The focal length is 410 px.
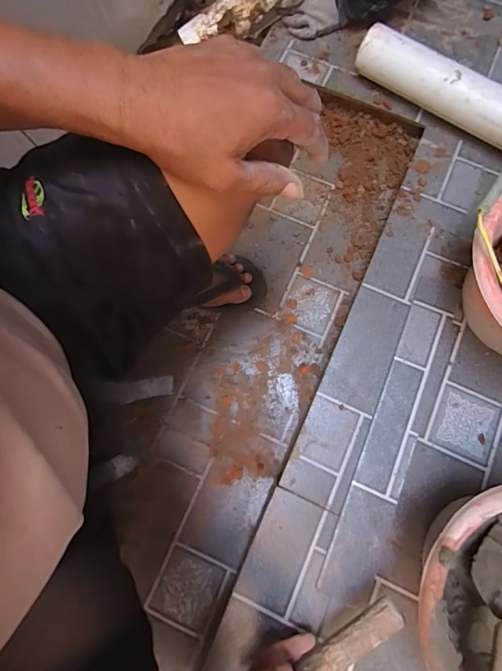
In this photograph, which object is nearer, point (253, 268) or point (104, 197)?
point (104, 197)

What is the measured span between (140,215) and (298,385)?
498 mm

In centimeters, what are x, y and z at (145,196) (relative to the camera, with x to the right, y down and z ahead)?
(-7.9, -10.7, 30.6)

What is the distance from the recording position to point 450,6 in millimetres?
770

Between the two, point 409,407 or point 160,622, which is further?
point 160,622

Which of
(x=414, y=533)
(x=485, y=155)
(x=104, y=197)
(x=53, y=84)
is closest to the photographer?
(x=53, y=84)

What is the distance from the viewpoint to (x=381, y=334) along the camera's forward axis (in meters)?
0.669

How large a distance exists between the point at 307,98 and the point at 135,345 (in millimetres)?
279

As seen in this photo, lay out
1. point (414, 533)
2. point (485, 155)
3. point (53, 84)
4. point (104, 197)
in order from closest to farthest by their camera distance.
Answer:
point (53, 84) → point (104, 197) → point (414, 533) → point (485, 155)

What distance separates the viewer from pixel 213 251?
0.372 meters

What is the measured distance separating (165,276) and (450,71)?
25.47 inches

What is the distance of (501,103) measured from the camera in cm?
62.6

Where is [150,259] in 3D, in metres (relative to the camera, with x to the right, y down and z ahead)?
(-0.084, -0.066, 0.347)

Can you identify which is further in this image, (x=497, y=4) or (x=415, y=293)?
(x=497, y=4)

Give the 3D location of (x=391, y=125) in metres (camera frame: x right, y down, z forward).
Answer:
(0.292, -0.436, 0.777)

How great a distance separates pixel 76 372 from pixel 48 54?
10.85 inches

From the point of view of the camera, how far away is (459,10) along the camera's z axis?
2.512 feet

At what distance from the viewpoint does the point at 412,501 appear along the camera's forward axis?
62.4cm

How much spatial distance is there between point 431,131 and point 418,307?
14.23 inches

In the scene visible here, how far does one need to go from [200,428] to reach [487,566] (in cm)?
46.3

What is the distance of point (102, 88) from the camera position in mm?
230

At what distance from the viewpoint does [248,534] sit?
0.713 metres

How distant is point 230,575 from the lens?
0.703m
